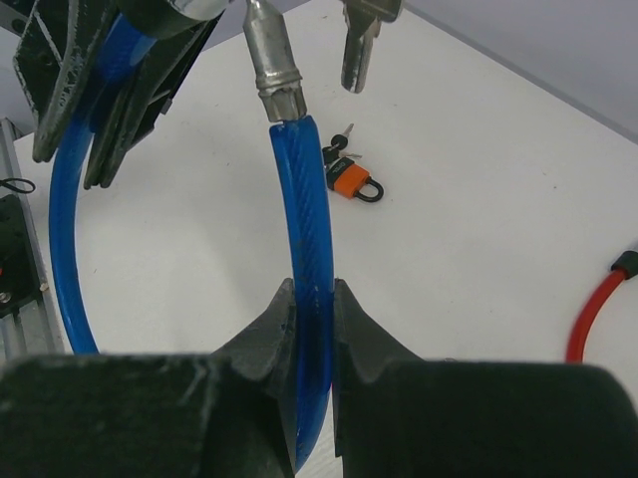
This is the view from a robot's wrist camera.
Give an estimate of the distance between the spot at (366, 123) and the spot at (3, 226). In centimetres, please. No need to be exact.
About 51 cm apart.
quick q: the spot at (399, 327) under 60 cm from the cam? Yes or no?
yes
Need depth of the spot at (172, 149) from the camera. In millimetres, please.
The spot at (172, 149) sits about 578 mm away.
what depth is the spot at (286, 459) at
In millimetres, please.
About 80 mm.
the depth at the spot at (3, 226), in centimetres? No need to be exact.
Close to 51 cm.
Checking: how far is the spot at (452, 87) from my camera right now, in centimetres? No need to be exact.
57 cm, roughly.
